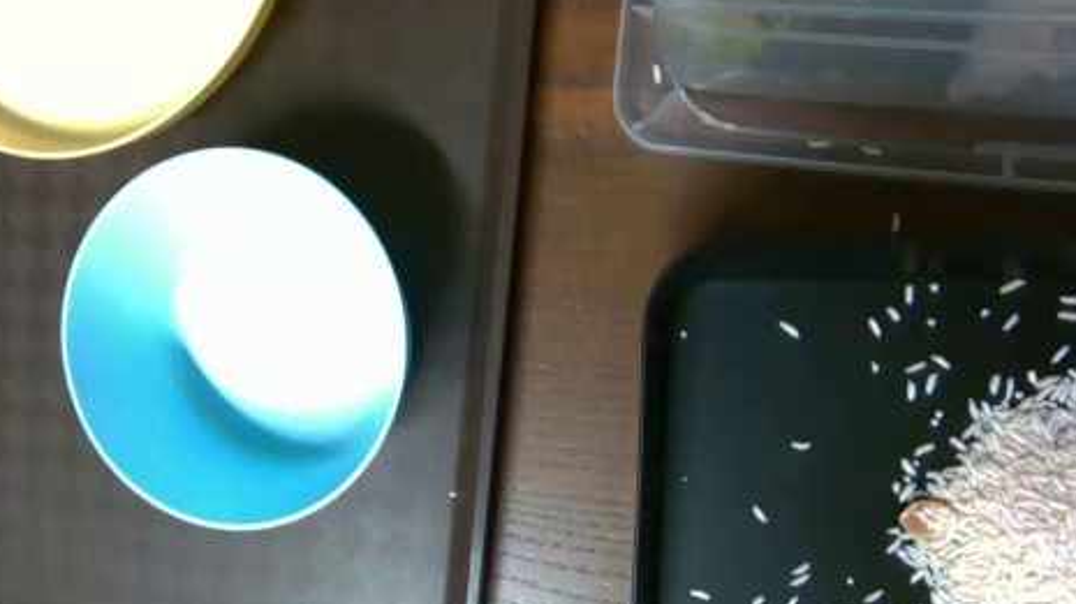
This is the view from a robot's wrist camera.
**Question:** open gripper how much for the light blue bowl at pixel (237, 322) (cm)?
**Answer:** about 11.4 cm

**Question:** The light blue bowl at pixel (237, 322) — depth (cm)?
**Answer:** about 28.2 cm

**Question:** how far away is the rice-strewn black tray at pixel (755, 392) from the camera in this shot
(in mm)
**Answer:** about 245 mm

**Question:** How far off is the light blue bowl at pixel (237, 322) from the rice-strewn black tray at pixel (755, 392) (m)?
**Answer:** about 0.186 m

